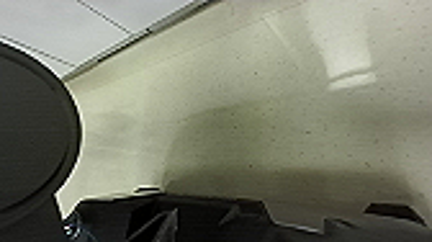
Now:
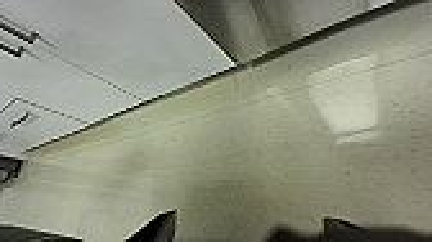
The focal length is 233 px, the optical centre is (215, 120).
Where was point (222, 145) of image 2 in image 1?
[216, 73]
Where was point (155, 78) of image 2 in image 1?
[141, 0]
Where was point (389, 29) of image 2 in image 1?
out of view
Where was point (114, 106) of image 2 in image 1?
[100, 43]
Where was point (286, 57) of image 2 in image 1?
out of view
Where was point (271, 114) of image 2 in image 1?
[269, 34]
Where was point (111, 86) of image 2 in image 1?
[94, 13]
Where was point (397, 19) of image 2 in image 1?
out of view
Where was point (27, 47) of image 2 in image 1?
out of view
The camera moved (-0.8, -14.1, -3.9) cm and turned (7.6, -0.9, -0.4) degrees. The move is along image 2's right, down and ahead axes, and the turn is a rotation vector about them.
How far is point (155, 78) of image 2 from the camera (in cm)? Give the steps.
Match in image 1: (141, 0)
Lens distortion: small
With the camera's turn undone = (141, 0) rotated by (-7.6, 0.9, 0.4) degrees = (150, 37)
Parallax in y = 37 − 78 = -41 px
Pixels from centre = 37 − 120 = -83 px
Depth = (focal length × move down − pixels from centre × move ahead) / parallax = (233 × (-14.1) − (-83) × (-3.9)) / (-41) = (-3285.3 − 323.7) / (-41) = -3609 / (-41) = 88.0 cm
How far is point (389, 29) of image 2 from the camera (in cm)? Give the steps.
Match in image 1: out of view, so can't triangulate
Depth by eye ≈ 63.5 cm
